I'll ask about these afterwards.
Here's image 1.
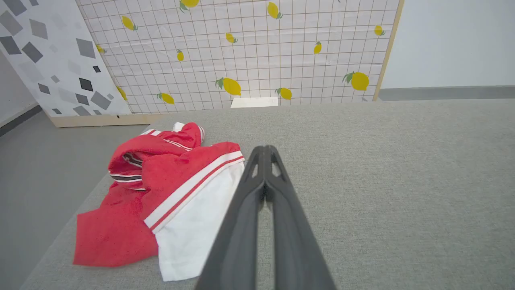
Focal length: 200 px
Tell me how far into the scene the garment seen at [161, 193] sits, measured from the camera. About 7.6 inches
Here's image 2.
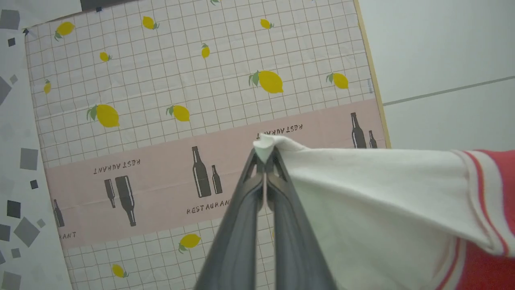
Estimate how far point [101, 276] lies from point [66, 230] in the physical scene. About 8.1 inches
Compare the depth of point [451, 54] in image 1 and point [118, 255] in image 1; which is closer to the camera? Point [118, 255] in image 1
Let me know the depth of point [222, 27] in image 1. About 30.5 inches
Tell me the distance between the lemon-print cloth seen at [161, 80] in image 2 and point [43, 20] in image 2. About 19.4 inches
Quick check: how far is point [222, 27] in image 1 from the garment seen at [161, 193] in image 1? About 30.1 inches
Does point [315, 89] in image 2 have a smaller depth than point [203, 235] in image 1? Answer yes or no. No
